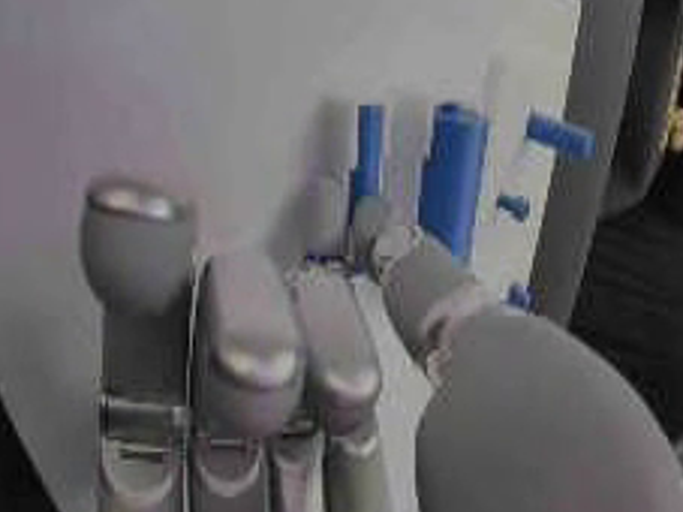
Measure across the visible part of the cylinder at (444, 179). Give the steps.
Physical size ≈ 2.5 cm
Opposite edges: (421, 176), (481, 185)
Apparent size = √((481 − 421)² + (185 − 176)²) = 61 px
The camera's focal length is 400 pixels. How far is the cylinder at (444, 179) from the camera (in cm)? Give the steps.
Distance from the camera = focal length × physical size / apparent size = 400 × 2.5 / 61 = 16.4 cm
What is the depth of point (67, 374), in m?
0.086
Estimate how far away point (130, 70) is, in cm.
7.7
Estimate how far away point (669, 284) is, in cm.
206.5
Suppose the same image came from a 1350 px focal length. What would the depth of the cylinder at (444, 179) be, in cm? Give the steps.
Distance from the camera = focal length × physical size / apparent size = 1350 × 2.5 / 61 = 55.3 cm
